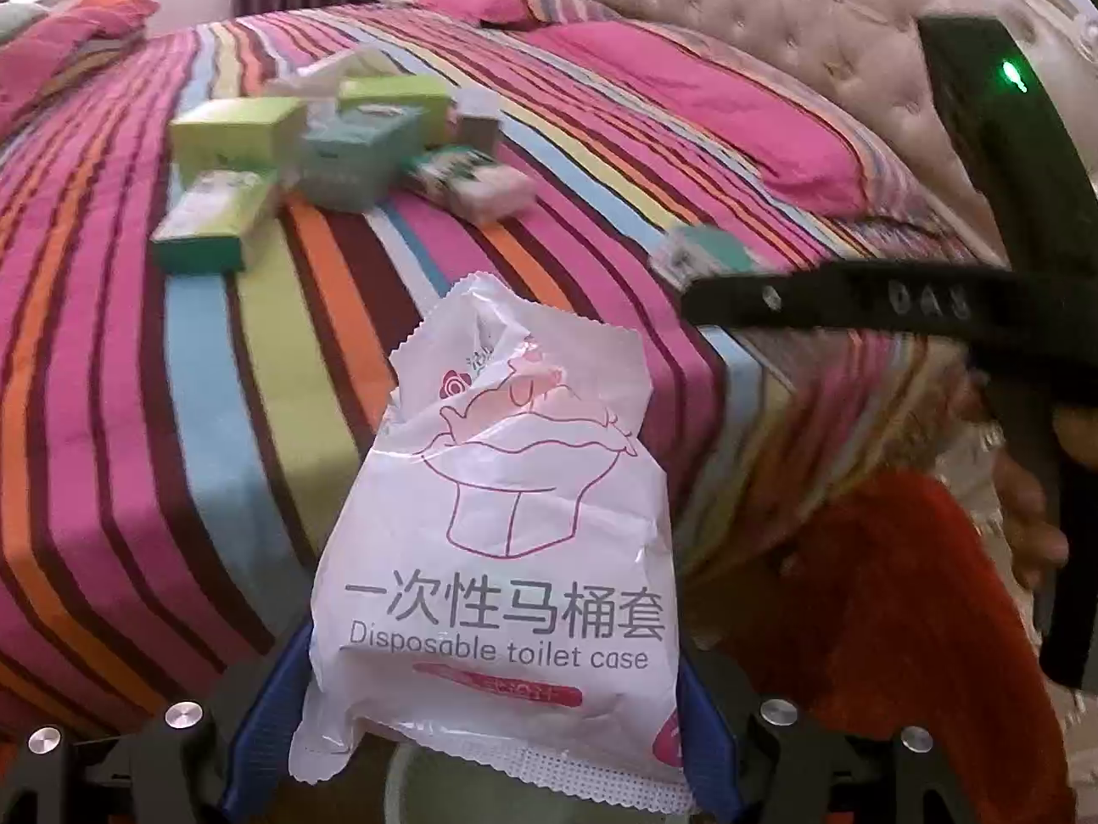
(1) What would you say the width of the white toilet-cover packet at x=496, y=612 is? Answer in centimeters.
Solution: 6.3
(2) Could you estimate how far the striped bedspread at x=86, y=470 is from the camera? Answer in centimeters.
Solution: 17.2
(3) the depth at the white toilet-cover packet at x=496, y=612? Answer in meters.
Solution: 0.085
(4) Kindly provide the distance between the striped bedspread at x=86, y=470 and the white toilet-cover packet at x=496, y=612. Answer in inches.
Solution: 7.4
